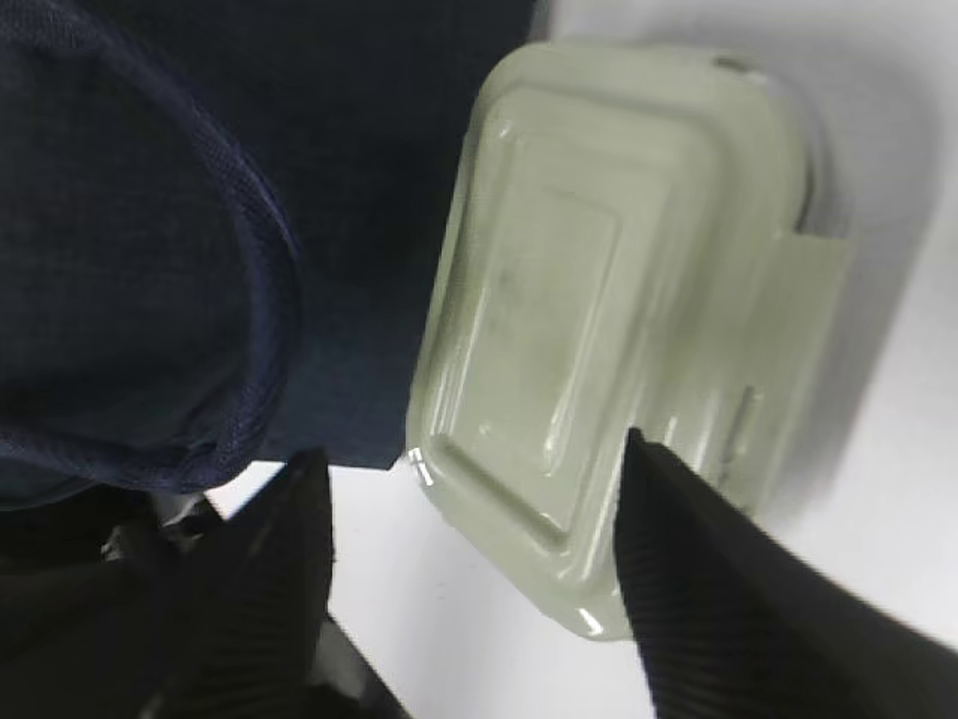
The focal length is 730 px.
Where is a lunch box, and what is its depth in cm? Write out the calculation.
Position in the image: (599, 300)
Opposite edges: (565, 626), (689, 48)
Apparent span = sqrt((689 - 565)^2 + (626 - 48)^2) = 591 px
Real span ≈ 13.9 cm
Distance from the camera = focal length * real span / apparent span = 730 * 13.9 / 591 = 17.2 cm
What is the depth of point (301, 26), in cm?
20.7
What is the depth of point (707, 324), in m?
0.152
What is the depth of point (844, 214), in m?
0.187
